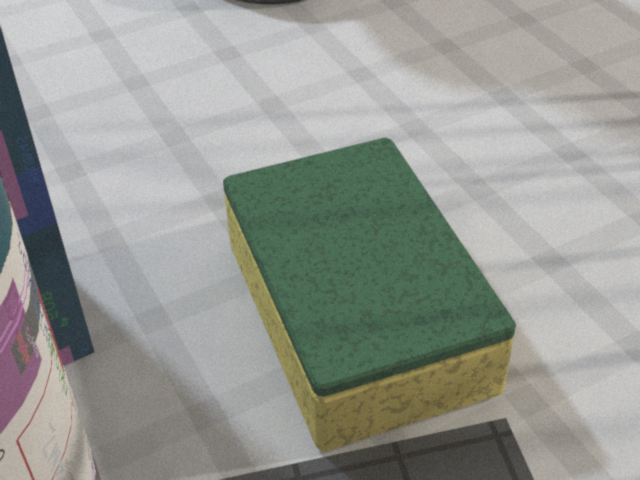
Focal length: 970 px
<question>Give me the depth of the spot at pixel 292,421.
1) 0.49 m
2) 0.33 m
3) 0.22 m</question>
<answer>2)</answer>
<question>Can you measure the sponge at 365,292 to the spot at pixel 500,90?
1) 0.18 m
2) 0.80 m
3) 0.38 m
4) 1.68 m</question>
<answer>1)</answer>
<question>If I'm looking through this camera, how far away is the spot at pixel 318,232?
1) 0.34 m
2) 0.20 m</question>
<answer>1)</answer>
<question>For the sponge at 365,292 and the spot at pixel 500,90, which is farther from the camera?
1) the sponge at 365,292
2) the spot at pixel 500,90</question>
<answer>2)</answer>
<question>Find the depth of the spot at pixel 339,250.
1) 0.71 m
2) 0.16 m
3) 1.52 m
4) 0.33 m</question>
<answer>4)</answer>
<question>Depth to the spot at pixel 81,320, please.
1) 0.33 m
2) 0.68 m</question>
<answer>1)</answer>
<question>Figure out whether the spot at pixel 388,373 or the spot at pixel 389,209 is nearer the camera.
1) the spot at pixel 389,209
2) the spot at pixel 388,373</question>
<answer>2)</answer>
